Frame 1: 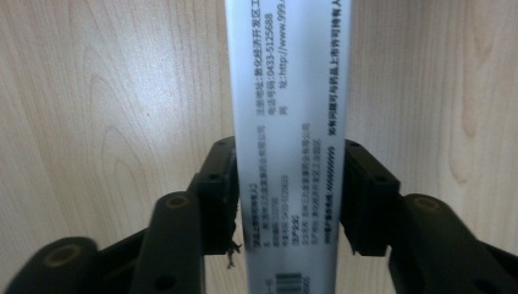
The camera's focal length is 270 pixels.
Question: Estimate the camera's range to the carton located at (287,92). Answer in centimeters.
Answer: Around 6.9 cm

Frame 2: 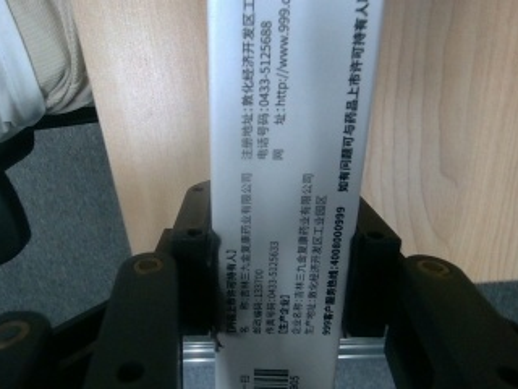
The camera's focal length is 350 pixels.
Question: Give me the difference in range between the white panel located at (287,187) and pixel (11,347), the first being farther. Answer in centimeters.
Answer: Around 2.2 cm

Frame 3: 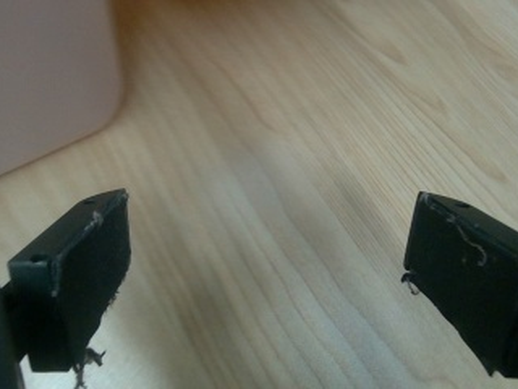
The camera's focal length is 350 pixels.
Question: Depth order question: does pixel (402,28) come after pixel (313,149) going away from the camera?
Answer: Yes

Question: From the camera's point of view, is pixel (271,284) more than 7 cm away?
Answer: Yes

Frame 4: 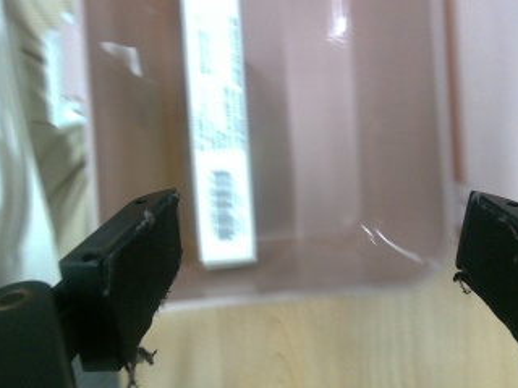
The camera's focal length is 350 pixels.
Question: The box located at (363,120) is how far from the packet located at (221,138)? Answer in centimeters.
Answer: Around 13.9 cm

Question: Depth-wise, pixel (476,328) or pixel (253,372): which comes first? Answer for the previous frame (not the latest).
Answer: Pixel (476,328)

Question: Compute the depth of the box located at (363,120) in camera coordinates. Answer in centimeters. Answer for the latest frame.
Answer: Around 27.4 cm

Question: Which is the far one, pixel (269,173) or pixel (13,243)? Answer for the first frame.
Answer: Pixel (13,243)

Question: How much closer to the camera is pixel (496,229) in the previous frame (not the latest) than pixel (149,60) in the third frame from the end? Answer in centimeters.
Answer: 15.2 cm

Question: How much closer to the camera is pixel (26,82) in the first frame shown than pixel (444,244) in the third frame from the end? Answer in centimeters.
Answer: 14.3 cm

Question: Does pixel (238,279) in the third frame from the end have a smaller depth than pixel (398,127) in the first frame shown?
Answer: Yes

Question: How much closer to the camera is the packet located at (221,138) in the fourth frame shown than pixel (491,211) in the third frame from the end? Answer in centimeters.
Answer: 9.7 cm

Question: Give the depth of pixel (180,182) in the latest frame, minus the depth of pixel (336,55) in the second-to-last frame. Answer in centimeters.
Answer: 7.6 cm

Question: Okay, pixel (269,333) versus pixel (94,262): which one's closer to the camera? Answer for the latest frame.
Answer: Pixel (94,262)

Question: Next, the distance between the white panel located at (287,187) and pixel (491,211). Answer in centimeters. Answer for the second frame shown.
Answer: Around 27.2 cm

